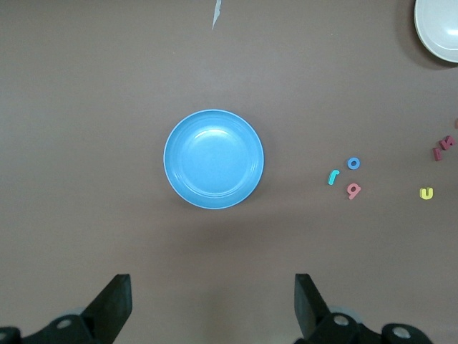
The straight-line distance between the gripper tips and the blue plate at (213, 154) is 41.5 cm.
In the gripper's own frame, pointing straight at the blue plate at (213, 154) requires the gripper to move up.
